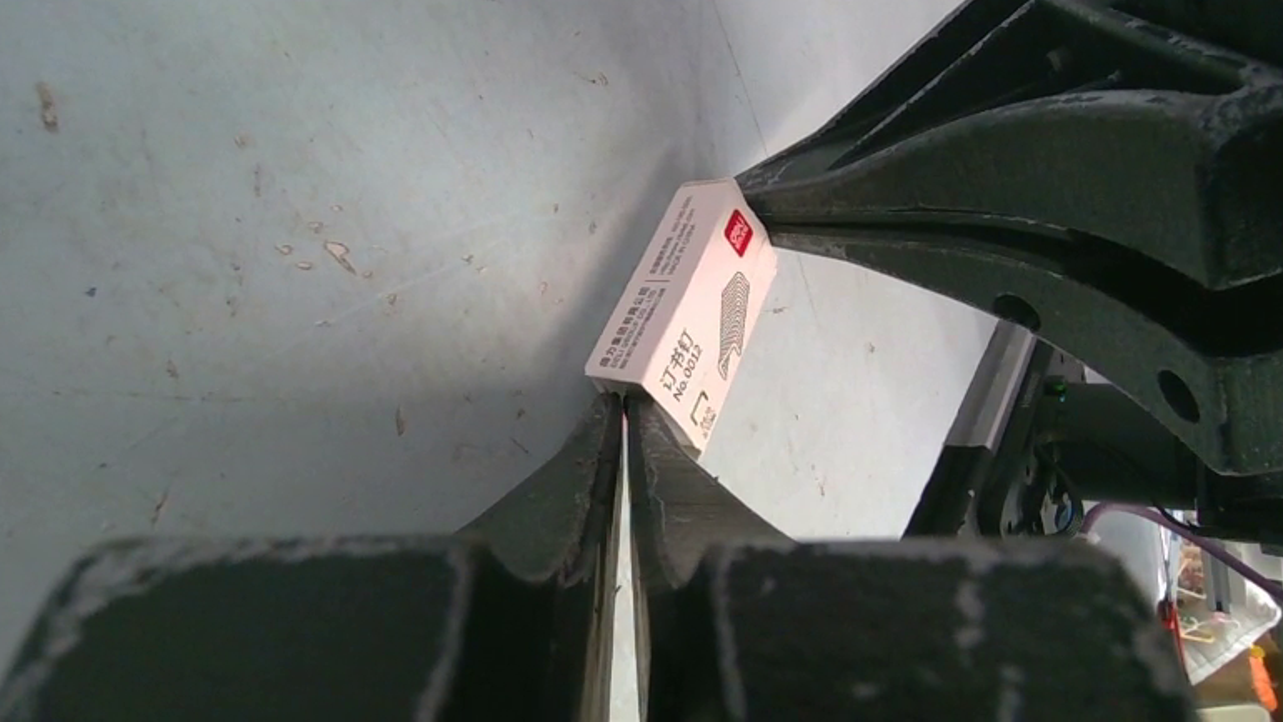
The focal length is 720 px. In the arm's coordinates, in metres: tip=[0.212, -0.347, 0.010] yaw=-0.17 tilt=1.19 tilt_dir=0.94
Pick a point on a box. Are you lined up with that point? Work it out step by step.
Box: pixel (670, 345)
Where the gripper would land, going straight down: (600, 409)
Gap right in the image ≈ 0.001 m
Gap up in the image ≈ 0.012 m
Image right, in the arm's axes = (cos(yaw), sin(yaw)) = (cos(-0.17), sin(-0.17)) = (0.986, -0.169)
Image up, in the arm's axes = (-sin(yaw), cos(yaw)) = (0.169, 0.986)
Move = gap right × image right + gap up × image up = 0.001 × (0.986, -0.169) + 0.012 × (0.169, 0.986) = (0.003, 0.012) m
Goal = tip + move = (0.212, -0.347) + (0.003, 0.012) = (0.215, -0.335) m
Length of the move = √(0.003² + 0.012²) = 0.012 m
Lined up (within 0.02 m)? 0.012 < 0.02, so yes
